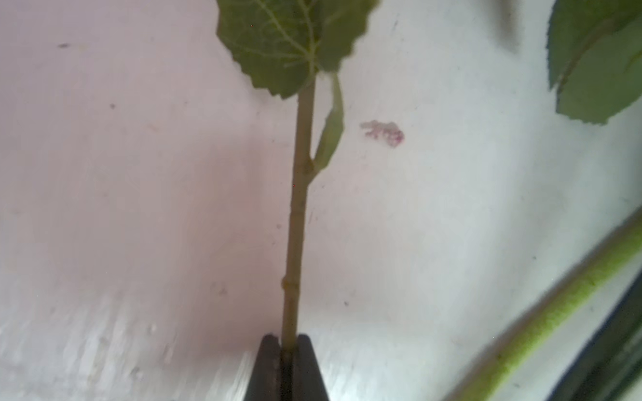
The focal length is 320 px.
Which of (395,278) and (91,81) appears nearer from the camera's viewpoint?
(91,81)

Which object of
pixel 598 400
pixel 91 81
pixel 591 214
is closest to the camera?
pixel 91 81

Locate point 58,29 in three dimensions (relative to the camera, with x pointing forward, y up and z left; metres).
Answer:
(0.075, 0.043, 0.070)

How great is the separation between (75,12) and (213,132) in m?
0.05

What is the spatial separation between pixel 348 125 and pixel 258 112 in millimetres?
28

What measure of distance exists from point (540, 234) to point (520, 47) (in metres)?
0.06

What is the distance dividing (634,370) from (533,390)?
1.51 inches

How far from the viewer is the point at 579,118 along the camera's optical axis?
122 millimetres

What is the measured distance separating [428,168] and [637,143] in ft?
0.28

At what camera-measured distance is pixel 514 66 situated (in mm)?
113

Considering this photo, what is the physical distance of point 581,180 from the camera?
127 mm

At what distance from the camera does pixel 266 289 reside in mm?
102

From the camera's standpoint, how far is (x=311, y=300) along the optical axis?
106 millimetres

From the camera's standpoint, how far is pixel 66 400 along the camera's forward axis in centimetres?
8.9

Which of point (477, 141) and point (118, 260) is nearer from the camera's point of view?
point (118, 260)

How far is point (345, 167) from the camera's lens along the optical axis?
102mm

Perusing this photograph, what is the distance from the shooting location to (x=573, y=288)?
5.19 inches

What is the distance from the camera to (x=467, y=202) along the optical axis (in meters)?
0.12

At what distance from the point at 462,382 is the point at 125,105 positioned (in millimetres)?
139

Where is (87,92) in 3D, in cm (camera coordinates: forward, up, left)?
(7.9, 2.7, 6.4)

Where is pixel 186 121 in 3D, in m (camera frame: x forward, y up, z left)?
(0.088, 0.021, 0.039)

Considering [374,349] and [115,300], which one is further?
[374,349]

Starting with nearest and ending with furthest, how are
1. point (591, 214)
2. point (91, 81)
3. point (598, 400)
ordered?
point (91, 81)
point (598, 400)
point (591, 214)
